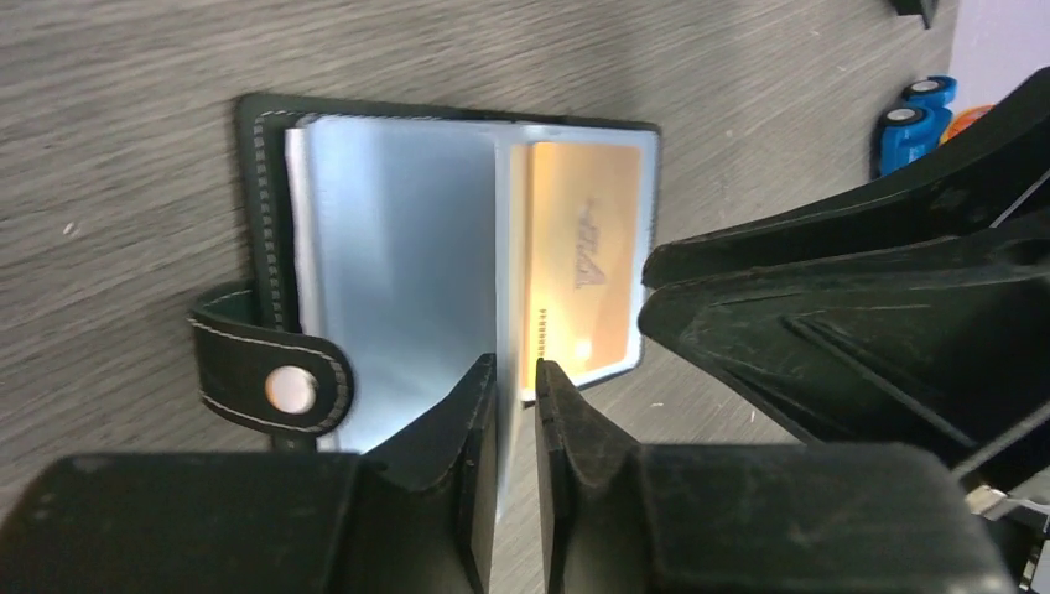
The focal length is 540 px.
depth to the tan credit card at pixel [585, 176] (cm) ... 19
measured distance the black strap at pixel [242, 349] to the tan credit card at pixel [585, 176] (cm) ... 12
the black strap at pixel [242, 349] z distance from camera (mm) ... 117
